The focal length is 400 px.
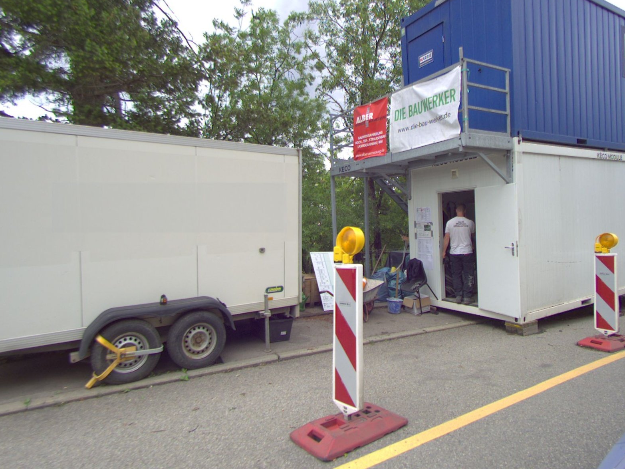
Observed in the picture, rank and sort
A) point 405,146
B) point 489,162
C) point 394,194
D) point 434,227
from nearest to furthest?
point 489,162
point 405,146
point 434,227
point 394,194

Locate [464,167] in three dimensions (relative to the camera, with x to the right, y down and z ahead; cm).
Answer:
(269, -114, 692)

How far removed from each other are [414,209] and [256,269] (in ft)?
13.7

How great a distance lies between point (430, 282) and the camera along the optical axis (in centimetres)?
778

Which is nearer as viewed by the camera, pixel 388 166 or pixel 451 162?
pixel 451 162

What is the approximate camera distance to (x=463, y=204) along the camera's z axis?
23.4ft

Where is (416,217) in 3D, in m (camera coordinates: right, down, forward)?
(2.13, -0.34, 8.06)

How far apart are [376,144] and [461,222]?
6.71ft

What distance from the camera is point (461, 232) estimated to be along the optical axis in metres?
7.03

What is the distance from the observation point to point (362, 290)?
7.06 metres

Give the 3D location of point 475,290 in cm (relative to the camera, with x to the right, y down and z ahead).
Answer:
(292, 97, 705)

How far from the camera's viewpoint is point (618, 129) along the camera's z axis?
7.57m

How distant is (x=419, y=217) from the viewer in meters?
7.93

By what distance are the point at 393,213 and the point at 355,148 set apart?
658cm

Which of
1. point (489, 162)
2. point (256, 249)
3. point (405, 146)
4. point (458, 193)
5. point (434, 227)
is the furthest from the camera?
point (458, 193)

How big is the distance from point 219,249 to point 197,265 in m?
0.31

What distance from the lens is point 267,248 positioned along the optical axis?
5140 mm

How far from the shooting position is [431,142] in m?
6.03

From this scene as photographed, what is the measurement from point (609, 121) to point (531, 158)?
2.64 meters

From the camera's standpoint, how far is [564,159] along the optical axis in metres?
6.64

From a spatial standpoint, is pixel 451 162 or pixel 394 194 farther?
pixel 394 194

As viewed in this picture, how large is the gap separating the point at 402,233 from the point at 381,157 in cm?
207

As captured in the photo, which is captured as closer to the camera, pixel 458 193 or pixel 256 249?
pixel 256 249
